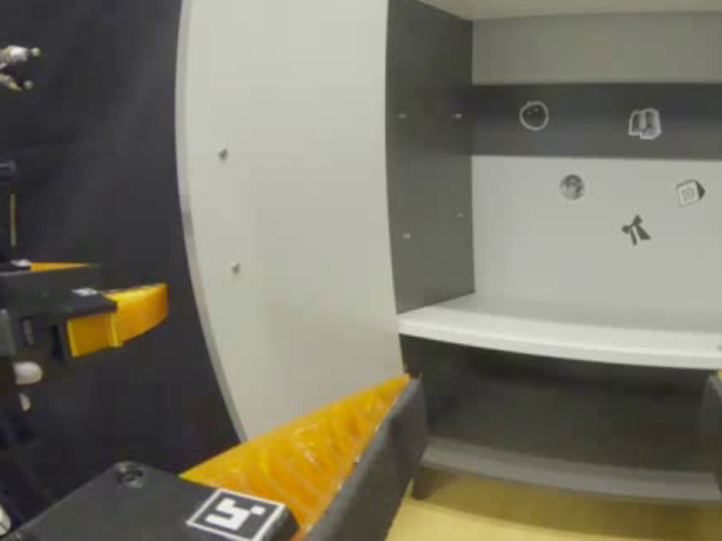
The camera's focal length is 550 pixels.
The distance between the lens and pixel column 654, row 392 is 30.1 inches.
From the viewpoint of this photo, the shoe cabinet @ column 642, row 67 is 24.8 inches away.
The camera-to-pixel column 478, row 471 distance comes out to 26.8 inches.
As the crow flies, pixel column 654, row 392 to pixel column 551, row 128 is 20.5 inches.
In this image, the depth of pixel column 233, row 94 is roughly 15.9 inches.
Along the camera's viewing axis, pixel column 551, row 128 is 29.5 inches out.
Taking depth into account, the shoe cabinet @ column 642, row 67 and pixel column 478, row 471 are 27.2 inches apart.
